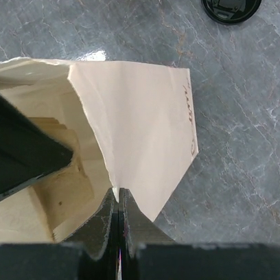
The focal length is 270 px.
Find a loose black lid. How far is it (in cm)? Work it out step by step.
Pixel: (232, 1)
Endpoints: (204, 7), (258, 7)
Size in the image = 258 - 204 = 54 px
Physical size: about 8.0 cm
Depth = focal length * physical size / size in the image = 270 * 8.0 / 54 = 40.0 cm
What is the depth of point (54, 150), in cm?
18.5
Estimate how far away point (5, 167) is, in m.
0.154
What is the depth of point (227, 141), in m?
0.444
